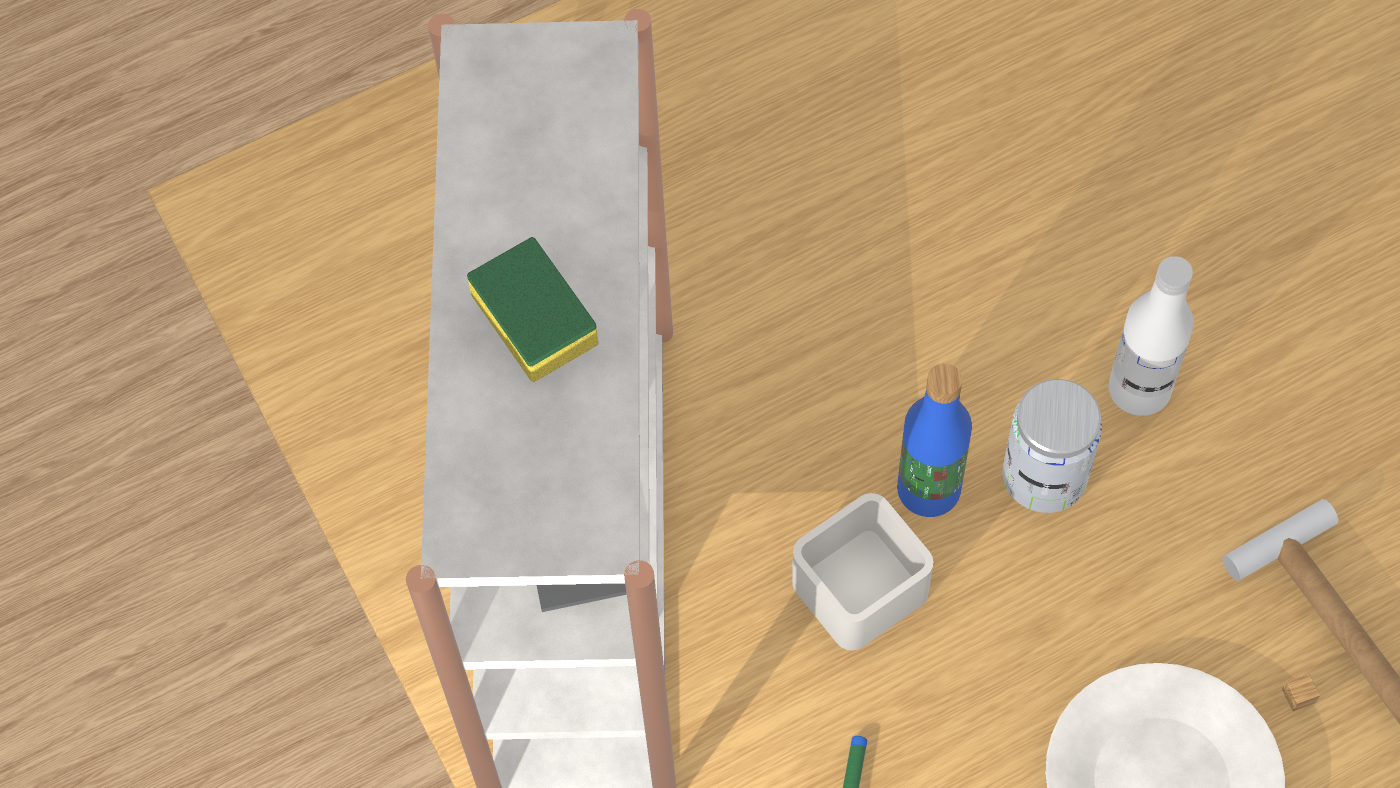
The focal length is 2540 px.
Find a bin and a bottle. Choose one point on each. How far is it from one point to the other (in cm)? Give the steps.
Bin: pixel (861, 571), depth ≈ 234.5 cm
Bottle: pixel (935, 446), depth ≈ 223.8 cm
Offset in the image plane ≈ 13.1 cm
Depth offset = 234.5 − 223.8 = 10.7 cm
Distance = √(offset in the image plane² + depth offset²) = √(13.1² + 10.7²) = 16.9 cm
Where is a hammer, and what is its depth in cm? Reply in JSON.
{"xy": [1318, 591], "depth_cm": 230.3}
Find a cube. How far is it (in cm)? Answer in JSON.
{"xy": [1300, 692], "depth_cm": 226.4}
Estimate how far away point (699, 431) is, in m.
2.414
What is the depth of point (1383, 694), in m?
2.265
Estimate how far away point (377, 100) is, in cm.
258.3
